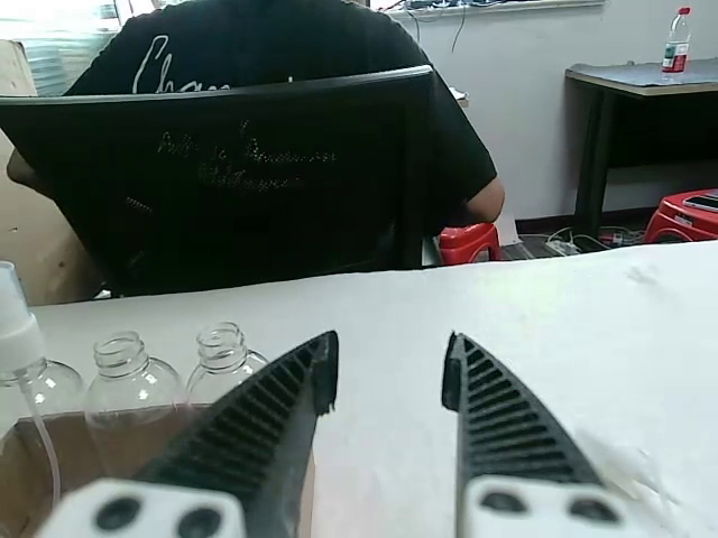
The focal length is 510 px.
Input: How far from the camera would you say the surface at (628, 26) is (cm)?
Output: That's 186.6cm.
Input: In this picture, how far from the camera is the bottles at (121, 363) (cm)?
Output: Close to 21.5cm.
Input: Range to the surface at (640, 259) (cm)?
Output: Approximately 52.0cm.
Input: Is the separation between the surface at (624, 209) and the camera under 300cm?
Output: Yes
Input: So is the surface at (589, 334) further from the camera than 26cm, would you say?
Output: Yes
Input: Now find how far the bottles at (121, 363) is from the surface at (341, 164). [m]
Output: Roughly 0.387m.
